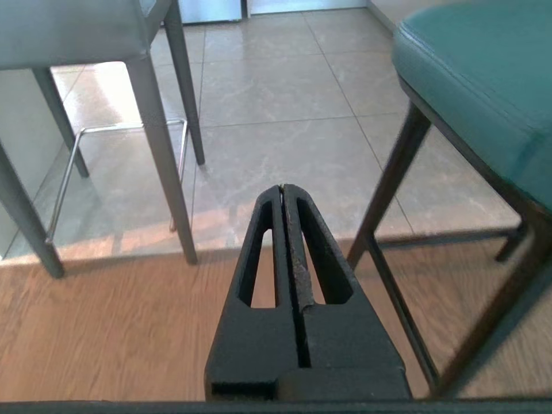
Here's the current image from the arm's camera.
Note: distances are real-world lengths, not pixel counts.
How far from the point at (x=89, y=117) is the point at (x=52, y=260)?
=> approx. 811 mm
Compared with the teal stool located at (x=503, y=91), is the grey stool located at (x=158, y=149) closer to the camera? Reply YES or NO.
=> NO
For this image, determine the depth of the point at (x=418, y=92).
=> approx. 471 mm
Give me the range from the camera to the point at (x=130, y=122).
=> approx. 1429 mm
